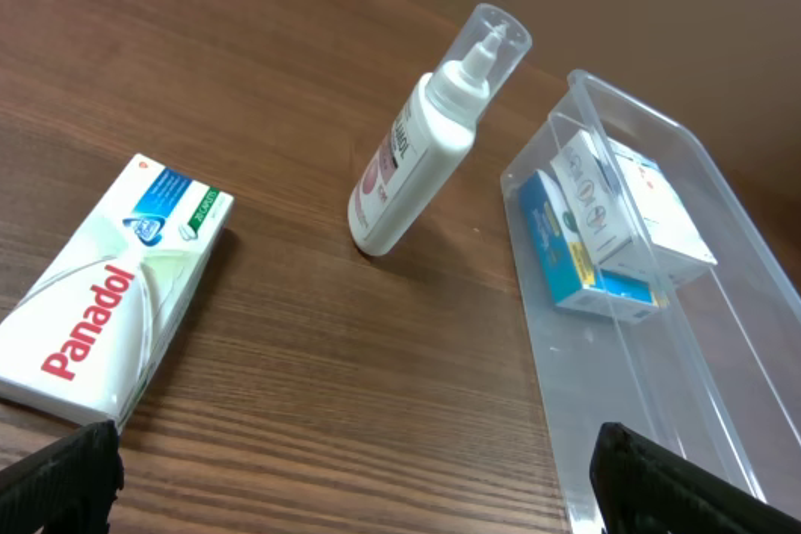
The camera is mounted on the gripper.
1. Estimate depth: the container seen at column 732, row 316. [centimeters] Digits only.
31.7
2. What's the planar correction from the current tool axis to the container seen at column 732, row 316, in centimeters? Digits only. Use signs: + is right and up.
(24.3, -9.3)
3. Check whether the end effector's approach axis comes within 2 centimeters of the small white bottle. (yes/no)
no
